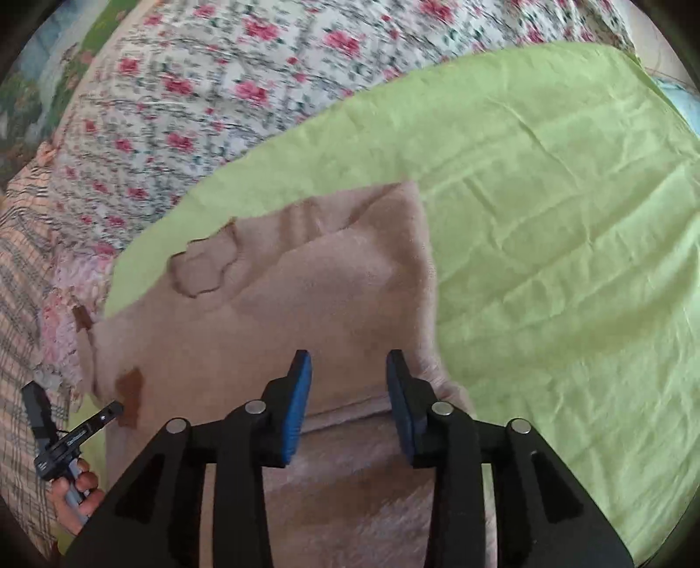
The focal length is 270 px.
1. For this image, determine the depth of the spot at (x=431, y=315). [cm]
Around 14.1 centimetres
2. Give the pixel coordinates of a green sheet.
(x=547, y=197)
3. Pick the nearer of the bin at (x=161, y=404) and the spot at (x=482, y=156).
I don't see any bin in this image.
